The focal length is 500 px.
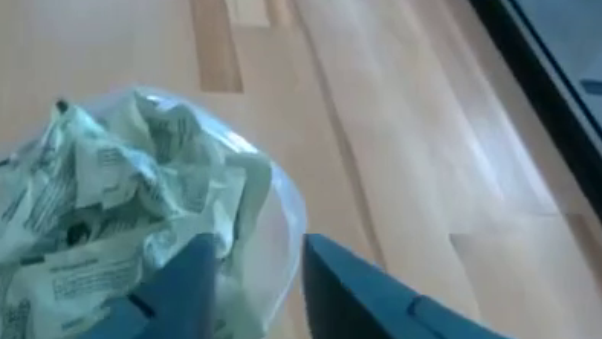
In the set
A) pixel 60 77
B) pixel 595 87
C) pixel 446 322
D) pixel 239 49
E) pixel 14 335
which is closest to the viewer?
pixel 446 322

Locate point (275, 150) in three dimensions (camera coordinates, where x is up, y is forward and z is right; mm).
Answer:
(9, 243, -13)

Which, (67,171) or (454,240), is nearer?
(67,171)

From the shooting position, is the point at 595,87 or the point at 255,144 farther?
the point at 595,87

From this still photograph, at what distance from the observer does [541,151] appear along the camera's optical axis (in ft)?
1.007

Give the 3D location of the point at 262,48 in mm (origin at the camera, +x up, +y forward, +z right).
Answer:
(68, 281, -23)

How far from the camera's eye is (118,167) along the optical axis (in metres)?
0.145

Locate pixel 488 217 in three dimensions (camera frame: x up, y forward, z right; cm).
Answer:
(-2.4, 26.4, 9.1)

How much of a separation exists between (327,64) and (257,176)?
13.7 centimetres

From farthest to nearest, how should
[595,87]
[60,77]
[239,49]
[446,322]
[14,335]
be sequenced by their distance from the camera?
1. [595,87]
2. [239,49]
3. [60,77]
4. [14,335]
5. [446,322]

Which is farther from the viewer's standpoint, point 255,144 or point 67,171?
point 255,144

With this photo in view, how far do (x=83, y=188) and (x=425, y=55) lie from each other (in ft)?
0.805

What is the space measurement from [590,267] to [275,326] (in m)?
0.167

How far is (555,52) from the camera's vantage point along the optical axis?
338 millimetres

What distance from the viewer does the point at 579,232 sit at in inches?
10.97

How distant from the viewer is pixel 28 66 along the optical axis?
22.0 cm

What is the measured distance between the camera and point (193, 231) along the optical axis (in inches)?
5.71

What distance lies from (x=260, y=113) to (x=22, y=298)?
6.09 inches

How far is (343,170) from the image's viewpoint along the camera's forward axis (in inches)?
9.83

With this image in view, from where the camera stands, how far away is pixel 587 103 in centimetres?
31.5

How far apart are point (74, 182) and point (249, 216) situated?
0.056 m

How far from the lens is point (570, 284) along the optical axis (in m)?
0.256

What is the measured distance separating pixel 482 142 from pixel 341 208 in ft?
0.344
